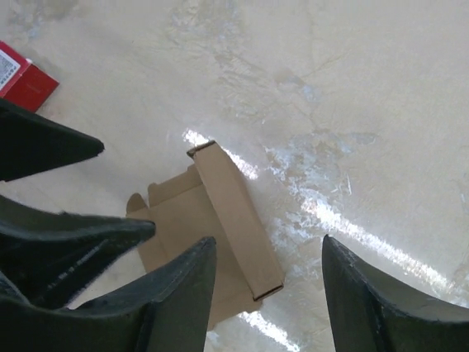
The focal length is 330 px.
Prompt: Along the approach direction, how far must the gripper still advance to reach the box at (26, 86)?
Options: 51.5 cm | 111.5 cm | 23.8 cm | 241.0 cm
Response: 23.8 cm

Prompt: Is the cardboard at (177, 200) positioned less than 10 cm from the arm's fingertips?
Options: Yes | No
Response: No

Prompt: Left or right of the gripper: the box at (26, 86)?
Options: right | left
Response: left

